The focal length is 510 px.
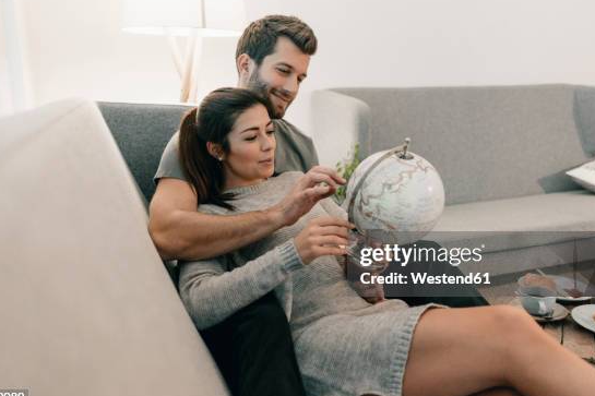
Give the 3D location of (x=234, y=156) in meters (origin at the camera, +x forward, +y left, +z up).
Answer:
(0.98, 0.12, 0.08)

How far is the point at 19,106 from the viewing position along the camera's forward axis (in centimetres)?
197

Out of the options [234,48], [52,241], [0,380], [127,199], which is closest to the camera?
[0,380]

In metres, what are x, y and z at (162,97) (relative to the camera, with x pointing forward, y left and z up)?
(2.23, 0.60, 0.45)

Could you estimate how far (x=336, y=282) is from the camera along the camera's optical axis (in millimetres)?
953

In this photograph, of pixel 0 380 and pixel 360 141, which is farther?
pixel 360 141

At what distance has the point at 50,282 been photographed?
0.39 meters

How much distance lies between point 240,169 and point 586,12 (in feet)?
9.17

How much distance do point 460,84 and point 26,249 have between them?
8.68ft

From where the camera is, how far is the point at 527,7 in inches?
109

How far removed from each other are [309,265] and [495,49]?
2286mm

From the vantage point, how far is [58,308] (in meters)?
0.38

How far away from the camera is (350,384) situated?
2.54 ft

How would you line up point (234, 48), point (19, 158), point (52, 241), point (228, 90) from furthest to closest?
point (234, 48) → point (228, 90) → point (19, 158) → point (52, 241)

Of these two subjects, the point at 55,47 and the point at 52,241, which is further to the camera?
the point at 55,47

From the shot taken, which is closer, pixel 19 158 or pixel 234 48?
pixel 19 158

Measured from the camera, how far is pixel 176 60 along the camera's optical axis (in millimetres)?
1896

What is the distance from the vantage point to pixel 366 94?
222 cm

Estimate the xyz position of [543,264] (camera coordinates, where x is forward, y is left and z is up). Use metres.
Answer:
(1.58, -0.76, -0.20)

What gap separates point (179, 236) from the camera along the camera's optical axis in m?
0.87

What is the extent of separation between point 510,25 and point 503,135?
76cm

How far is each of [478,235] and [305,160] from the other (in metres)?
0.83

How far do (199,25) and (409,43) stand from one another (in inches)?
52.5
